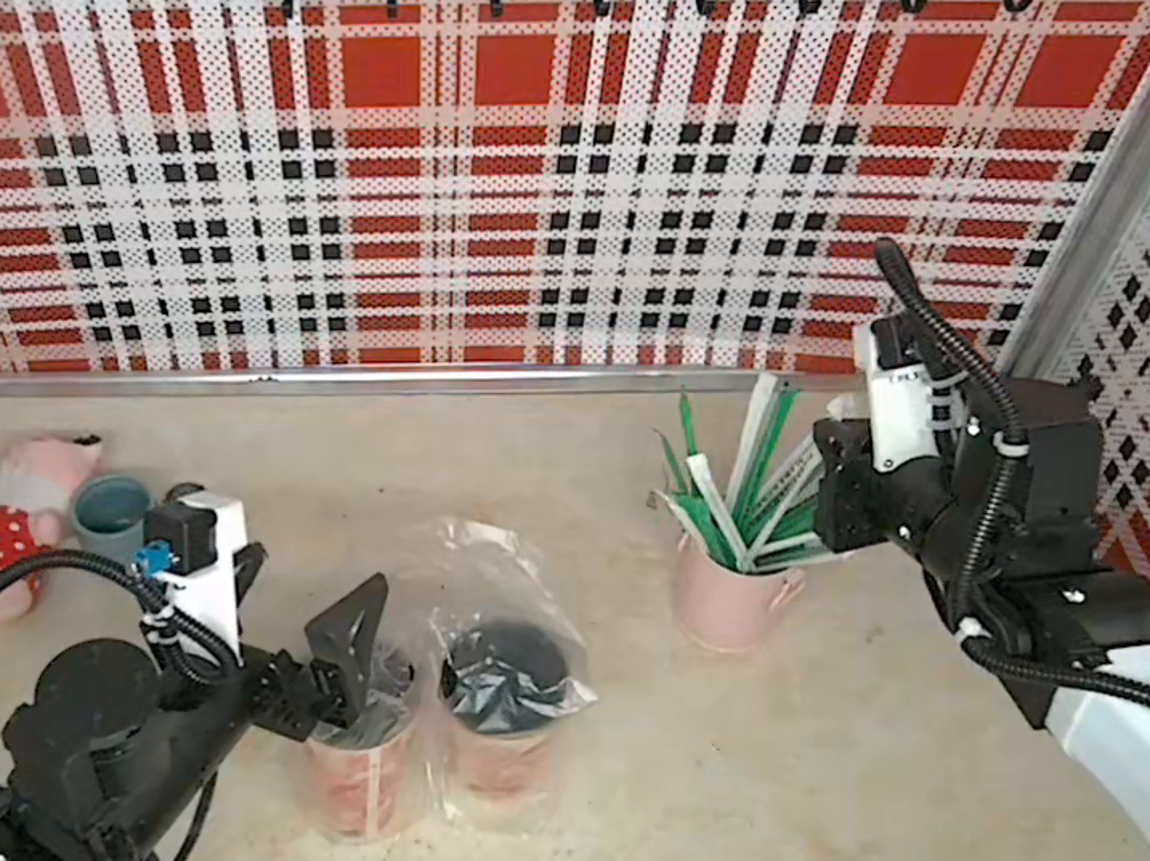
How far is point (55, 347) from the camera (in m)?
1.256
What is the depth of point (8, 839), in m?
0.570
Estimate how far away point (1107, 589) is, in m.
0.578
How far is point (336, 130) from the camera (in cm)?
105.7
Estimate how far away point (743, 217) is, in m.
1.147
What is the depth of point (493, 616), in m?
0.798
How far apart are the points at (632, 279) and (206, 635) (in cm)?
75.3
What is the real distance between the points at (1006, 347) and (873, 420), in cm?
65.1
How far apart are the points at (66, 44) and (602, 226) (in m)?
0.520
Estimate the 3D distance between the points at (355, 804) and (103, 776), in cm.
35.3
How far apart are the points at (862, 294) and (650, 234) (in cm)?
23.7
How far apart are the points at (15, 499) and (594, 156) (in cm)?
61.3
